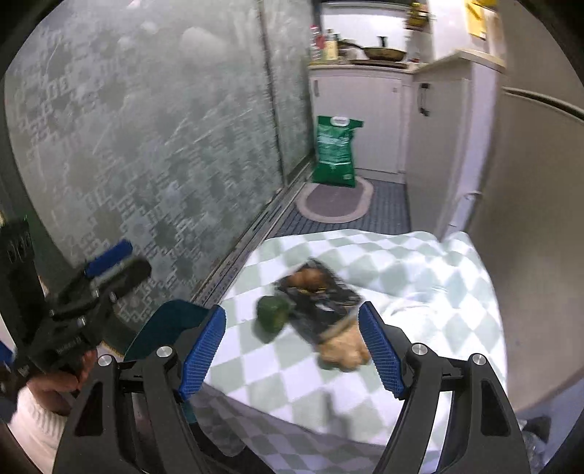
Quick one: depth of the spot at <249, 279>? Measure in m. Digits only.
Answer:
0.230
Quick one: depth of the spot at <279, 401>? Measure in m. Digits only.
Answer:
0.135
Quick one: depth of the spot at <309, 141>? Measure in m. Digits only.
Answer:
1.365
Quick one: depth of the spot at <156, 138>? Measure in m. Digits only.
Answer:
0.386
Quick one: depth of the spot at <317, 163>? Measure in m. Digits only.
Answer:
1.278
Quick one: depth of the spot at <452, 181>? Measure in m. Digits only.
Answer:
0.396
